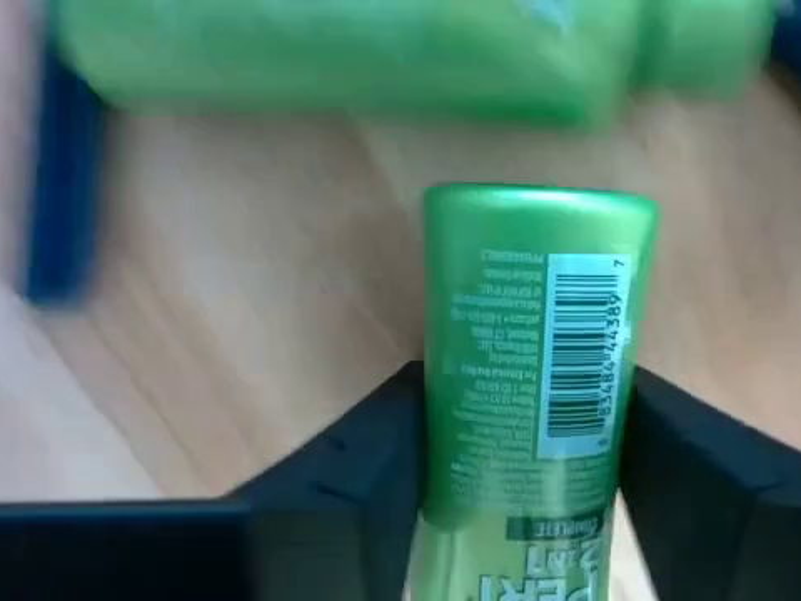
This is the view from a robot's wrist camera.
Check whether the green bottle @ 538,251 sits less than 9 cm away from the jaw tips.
Yes.
